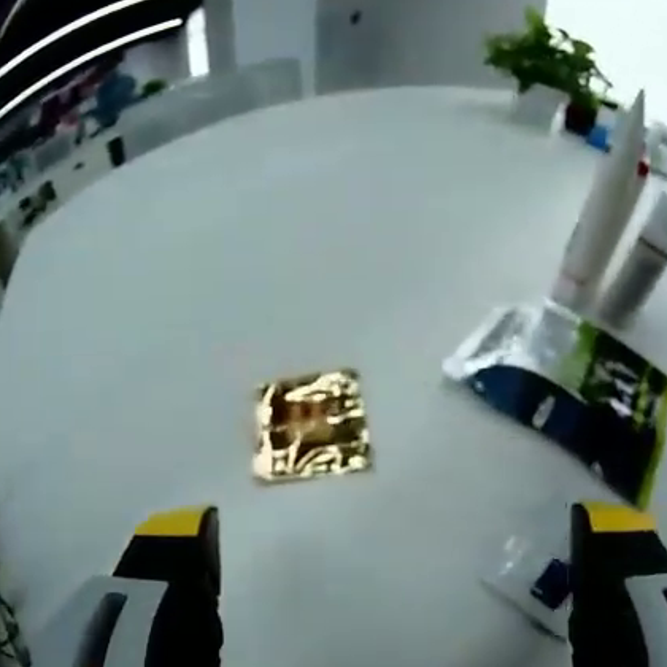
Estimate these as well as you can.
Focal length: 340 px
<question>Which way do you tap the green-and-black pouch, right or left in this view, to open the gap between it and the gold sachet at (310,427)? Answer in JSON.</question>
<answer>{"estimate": "right"}</answer>
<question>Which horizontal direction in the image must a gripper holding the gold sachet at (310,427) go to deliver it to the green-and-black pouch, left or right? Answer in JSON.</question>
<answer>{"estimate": "right"}</answer>
